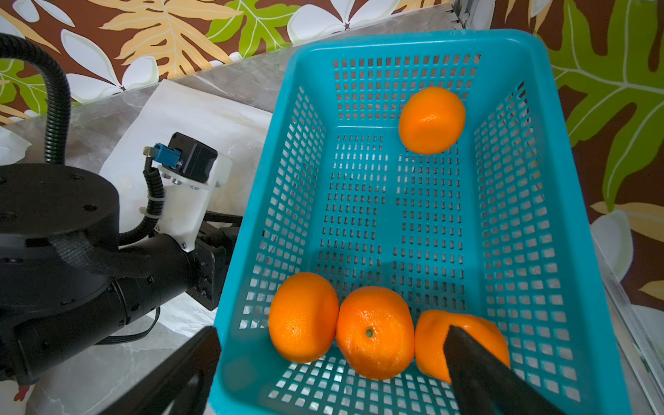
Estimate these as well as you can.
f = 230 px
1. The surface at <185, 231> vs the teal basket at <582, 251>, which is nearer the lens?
the teal basket at <582, 251>
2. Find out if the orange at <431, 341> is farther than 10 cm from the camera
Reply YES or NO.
YES
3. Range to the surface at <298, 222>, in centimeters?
27.3 cm
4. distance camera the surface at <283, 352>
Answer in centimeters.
20.5 cm
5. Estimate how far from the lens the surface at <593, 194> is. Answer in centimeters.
27.9 cm
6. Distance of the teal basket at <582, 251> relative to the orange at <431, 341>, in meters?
0.119 m
